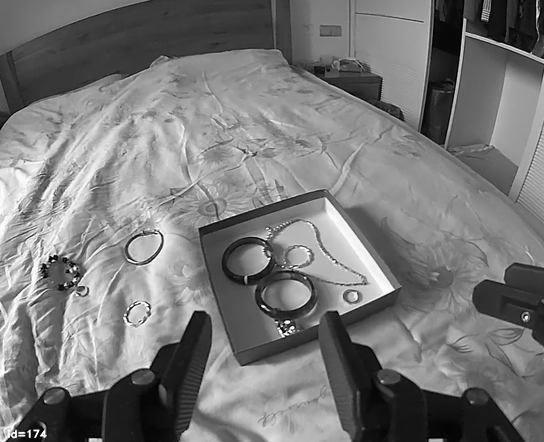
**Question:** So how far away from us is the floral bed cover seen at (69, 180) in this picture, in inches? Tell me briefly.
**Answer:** 25.9 inches, roughly.

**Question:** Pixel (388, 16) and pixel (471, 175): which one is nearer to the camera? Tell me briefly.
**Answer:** That's pixel (471, 175).

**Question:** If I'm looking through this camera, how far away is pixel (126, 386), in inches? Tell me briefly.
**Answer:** That's 2.8 inches.

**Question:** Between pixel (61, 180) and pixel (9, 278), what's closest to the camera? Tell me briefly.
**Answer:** The closer one is pixel (9, 278).

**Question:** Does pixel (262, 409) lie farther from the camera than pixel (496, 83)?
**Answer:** Nope

